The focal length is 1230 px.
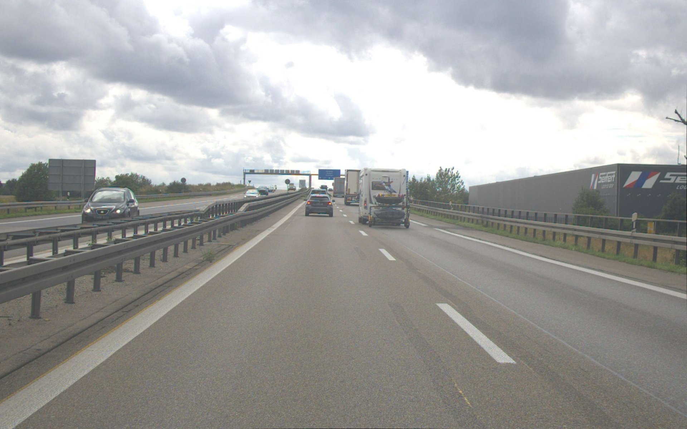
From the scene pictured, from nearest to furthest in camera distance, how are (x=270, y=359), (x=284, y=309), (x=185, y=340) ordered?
(x=270, y=359) → (x=185, y=340) → (x=284, y=309)

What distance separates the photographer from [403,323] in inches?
573

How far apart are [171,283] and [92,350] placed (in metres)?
8.80

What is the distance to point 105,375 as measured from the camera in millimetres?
10176

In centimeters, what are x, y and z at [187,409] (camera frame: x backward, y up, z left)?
(-857, -139, 107)

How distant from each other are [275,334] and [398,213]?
4256 centimetres

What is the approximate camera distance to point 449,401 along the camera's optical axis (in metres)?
9.02

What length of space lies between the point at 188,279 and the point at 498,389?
41.4 feet

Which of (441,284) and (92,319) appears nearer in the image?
(92,319)

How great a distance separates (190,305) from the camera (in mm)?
16502

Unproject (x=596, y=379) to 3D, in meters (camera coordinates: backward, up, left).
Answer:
(-10.08, -1.39, -2.10)

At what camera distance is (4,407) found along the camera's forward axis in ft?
28.2

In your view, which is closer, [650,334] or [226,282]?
[650,334]

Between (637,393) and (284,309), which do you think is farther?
(284,309)

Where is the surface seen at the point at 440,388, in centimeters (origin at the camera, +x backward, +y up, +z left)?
(-961, -139, -78)

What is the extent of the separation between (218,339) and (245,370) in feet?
7.35

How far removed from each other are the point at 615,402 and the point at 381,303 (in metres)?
8.04

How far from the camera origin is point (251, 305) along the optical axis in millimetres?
16484

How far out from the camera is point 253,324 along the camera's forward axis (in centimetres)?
1419

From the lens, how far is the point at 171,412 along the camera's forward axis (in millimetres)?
8489

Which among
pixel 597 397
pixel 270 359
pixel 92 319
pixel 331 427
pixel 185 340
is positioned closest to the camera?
pixel 331 427

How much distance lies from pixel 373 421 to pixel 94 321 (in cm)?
703

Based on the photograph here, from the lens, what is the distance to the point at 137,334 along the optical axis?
1314 cm
